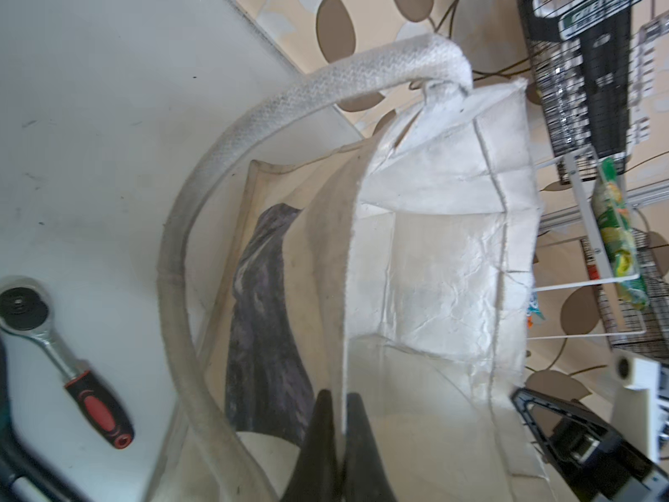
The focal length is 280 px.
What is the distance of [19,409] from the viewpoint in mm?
206

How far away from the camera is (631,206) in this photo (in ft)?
2.361

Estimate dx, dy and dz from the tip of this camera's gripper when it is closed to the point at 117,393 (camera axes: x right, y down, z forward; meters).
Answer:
(-0.188, 0.064, 0.151)

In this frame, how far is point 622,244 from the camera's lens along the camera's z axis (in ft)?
1.174

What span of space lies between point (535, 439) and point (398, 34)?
1.935 feet

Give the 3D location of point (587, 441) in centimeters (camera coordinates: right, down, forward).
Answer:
(25.9, 18.2, 27.6)

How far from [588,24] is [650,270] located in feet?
2.029

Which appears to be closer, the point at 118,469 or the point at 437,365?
the point at 118,469

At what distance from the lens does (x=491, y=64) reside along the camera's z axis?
0.508 metres

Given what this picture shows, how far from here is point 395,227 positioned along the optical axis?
0.328m

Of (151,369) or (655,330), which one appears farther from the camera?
(655,330)

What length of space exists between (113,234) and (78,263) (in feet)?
0.119

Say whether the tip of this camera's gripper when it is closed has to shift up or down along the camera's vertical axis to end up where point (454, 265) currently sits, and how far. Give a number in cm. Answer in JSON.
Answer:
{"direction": "up", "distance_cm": 3.5}

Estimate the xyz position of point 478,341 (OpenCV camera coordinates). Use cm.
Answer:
(16.4, 9.6, 31.1)

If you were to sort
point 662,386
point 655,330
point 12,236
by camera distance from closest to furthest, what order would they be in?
point 12,236, point 662,386, point 655,330

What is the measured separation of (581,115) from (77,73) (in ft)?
2.043

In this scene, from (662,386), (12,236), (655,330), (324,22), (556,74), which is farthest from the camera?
(655,330)

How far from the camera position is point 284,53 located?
0.533 meters

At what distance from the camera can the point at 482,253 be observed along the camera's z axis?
294 mm

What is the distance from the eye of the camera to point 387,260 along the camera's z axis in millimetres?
339

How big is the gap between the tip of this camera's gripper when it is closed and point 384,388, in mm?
258

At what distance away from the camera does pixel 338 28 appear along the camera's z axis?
1.626 feet

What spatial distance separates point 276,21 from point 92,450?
1.974ft

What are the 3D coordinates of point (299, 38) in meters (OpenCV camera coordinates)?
(-0.063, -0.365, 0.518)

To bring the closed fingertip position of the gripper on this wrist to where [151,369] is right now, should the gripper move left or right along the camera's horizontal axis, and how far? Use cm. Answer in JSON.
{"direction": "left", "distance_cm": 17.3}

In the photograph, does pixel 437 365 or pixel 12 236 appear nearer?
pixel 12 236

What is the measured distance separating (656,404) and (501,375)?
0.135m
